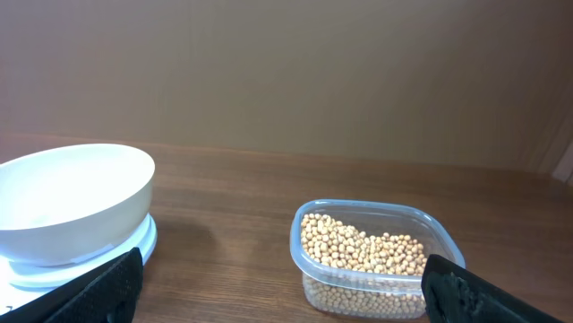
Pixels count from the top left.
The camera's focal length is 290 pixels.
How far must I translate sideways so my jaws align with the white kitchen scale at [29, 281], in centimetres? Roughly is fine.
23 centimetres left
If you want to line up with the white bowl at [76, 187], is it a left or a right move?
left
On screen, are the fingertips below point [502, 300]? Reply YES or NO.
NO
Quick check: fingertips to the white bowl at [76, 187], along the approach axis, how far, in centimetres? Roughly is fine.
24 centimetres
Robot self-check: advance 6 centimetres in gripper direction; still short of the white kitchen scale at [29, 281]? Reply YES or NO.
YES
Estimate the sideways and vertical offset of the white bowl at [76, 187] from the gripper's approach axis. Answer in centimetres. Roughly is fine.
26 centimetres left and 11 centimetres down
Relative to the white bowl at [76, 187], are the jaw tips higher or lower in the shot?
lower
